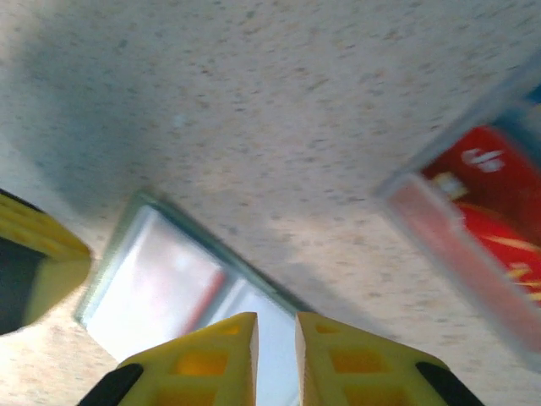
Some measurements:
Prompt: Depth reading at point (204, 244)?
Response: 18.7 cm

Prompt: What distance is there between point (30, 144) and point (403, 128)?
Response: 24.8 cm

Prompt: Find the depth of point (403, 128).
Response: 15.6 cm

